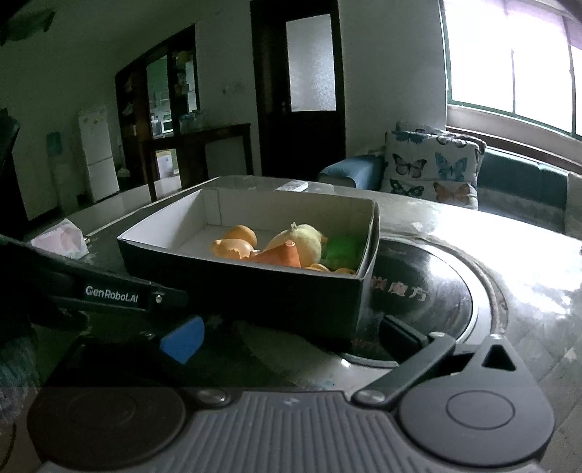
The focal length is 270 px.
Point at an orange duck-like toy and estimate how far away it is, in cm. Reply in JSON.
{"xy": [234, 245], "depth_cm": 28.4}
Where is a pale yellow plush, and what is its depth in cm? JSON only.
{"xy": [303, 242], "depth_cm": 28.4}
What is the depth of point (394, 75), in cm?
151.4
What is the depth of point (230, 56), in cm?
207.3
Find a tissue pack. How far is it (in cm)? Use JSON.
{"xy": [60, 242], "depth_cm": 33.8}
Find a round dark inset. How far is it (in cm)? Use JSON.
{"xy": [418, 294], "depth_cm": 28.0}
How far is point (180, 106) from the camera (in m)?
2.806
